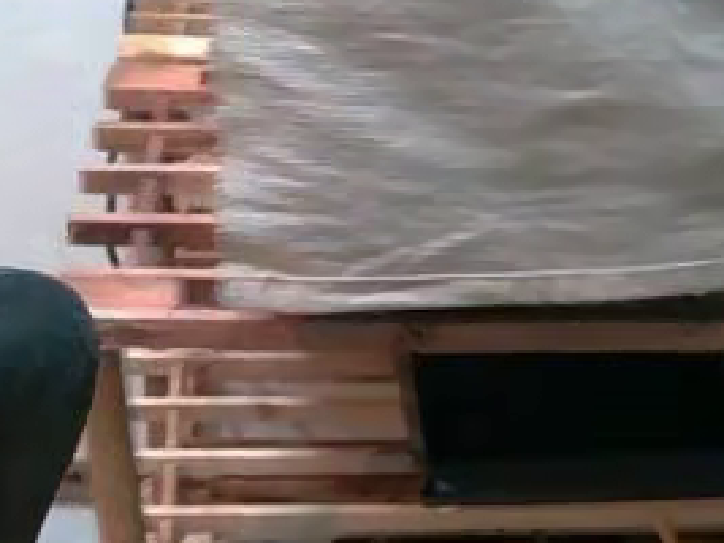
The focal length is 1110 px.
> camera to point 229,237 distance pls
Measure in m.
roughly 0.369 m
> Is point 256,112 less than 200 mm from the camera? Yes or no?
no
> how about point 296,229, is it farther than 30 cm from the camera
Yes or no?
yes
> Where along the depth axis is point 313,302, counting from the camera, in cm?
roughly 38.2 cm
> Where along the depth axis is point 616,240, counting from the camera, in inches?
roughly 15.2 in
